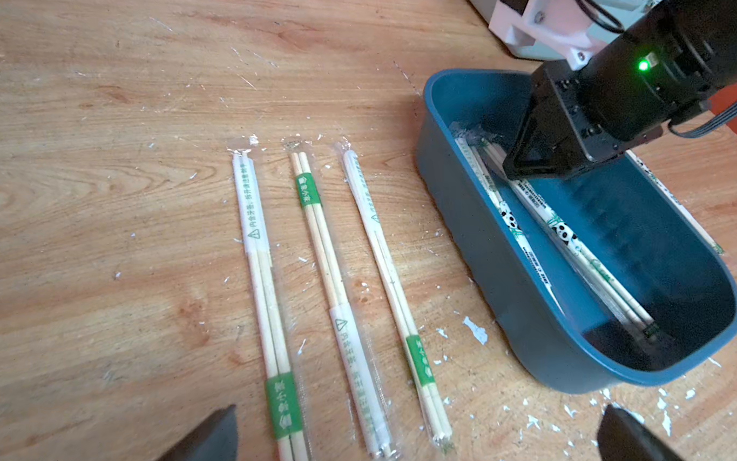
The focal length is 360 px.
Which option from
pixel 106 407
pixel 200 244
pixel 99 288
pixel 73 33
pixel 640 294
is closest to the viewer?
pixel 106 407

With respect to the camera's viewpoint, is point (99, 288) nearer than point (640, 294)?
Yes

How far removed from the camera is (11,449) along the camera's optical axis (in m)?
0.166

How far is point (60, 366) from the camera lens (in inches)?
7.26

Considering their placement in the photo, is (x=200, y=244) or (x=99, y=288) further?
(x=200, y=244)

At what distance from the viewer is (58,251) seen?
21.4 cm

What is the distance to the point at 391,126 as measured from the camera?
1.086 feet

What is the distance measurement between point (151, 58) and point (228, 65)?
0.055m

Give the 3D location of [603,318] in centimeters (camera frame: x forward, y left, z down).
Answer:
(25.3, -17.7, 6.1)

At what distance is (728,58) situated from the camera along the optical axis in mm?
150

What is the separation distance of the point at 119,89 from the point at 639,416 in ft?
1.377

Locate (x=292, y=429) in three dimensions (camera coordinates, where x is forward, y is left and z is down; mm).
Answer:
(182, 34, 89)

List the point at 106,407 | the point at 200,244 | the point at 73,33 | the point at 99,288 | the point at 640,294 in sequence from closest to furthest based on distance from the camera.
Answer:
the point at 106,407, the point at 99,288, the point at 200,244, the point at 640,294, the point at 73,33

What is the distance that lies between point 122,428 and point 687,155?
614mm

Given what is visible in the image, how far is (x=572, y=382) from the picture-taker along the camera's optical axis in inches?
7.33

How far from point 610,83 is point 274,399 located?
251mm

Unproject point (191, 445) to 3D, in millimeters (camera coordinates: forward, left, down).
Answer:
(88, 39, 45)

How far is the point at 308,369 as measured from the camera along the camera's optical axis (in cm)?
20.1

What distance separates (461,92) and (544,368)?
209mm

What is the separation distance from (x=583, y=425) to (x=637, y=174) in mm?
183

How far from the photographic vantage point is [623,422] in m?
0.078

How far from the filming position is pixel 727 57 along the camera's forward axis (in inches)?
5.91

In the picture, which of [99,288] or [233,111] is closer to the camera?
[99,288]
